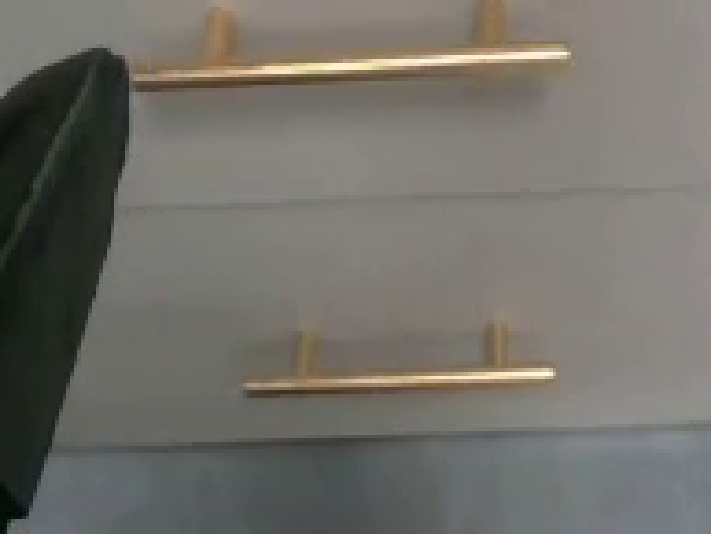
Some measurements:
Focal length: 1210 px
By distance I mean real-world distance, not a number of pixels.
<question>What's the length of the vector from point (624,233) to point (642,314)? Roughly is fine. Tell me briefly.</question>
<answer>78 millimeters or so.</answer>
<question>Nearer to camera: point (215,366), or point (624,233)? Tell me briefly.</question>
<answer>I'd say point (624,233).</answer>
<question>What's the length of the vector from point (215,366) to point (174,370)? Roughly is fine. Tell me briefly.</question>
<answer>approx 24 millimeters</answer>
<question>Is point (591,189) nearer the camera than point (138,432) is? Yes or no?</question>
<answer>yes</answer>
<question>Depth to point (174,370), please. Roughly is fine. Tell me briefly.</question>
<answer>732 millimeters from the camera.</answer>
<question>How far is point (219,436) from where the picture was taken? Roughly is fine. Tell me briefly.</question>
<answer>I'd say 812 millimeters.</answer>
